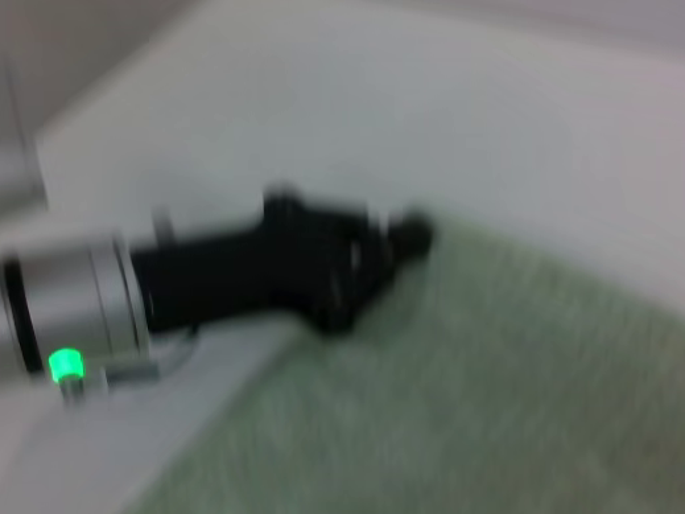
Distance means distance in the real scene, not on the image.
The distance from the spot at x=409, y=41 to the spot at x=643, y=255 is 0.256 metres.
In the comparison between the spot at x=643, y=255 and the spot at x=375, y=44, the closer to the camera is the spot at x=643, y=255.
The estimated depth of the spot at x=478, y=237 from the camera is 0.402 metres.
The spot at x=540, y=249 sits 0.388 metres from the camera.
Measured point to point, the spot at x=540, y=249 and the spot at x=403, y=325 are 0.076 metres apart.
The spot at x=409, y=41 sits 0.553 metres from the camera.
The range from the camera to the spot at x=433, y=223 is 0.419 metres.
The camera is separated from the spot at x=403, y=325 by 0.383 metres.
